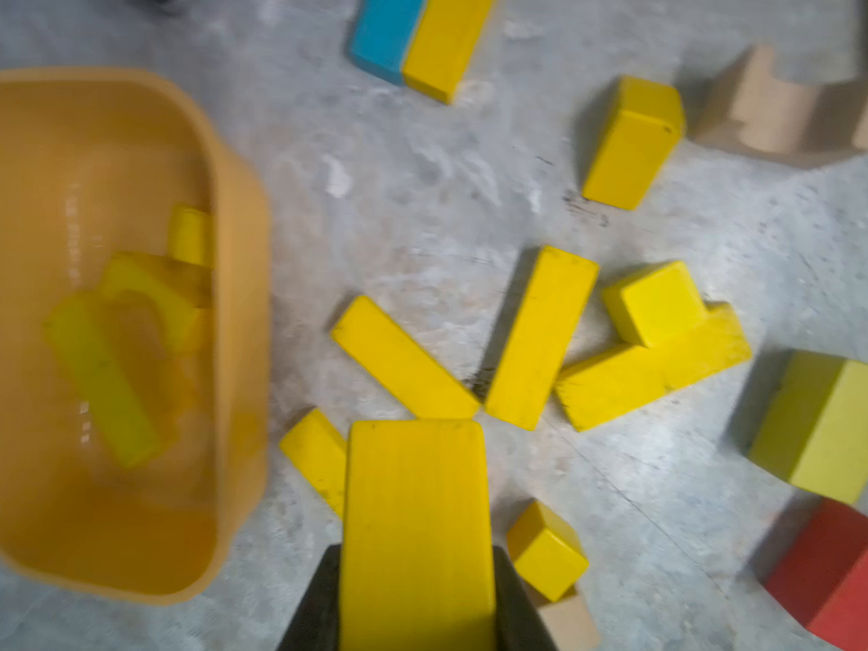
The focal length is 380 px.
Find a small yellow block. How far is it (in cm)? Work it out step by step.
Location: (414, 578)
Edges: (342, 547), (491, 547)
Size in the image = 491 - 342 = 149 px
Real size ≈ 2.8 cm
Distance = focal length * real size / size in the image = 380 * 2.8 / 149 = 7.1 cm
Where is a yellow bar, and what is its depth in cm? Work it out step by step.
Location: (369, 336)
Edges: (385, 387), (421, 349)
Size in the image = sqrt((421 - 385)^2 + (387 - 349)^2) = 52 px
Real size ≈ 2.9 cm
Distance = focal length * real size / size in the image = 380 * 2.9 / 52 = 21.2 cm
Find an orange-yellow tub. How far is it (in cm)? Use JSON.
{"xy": [66, 158], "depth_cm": 23.1}
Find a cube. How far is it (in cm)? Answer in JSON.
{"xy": [853, 570], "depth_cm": 17.8}
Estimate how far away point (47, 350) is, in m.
0.24
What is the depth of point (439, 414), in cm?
21.4
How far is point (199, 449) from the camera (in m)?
0.26
